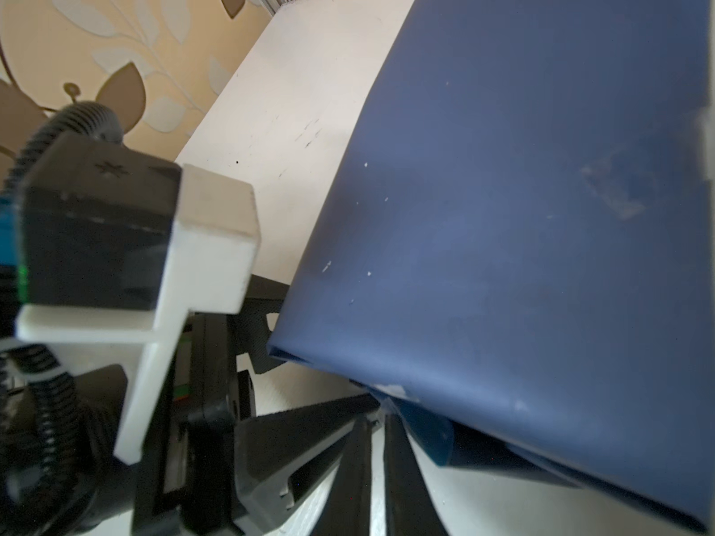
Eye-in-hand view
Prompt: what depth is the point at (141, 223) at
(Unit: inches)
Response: 2.7 inches

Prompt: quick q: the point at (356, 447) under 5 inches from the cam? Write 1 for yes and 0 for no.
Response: 1

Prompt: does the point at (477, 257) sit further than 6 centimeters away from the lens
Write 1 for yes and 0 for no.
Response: 1

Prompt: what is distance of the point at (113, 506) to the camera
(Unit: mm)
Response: 119 millimeters

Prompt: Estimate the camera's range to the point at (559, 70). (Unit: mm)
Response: 102 millimeters

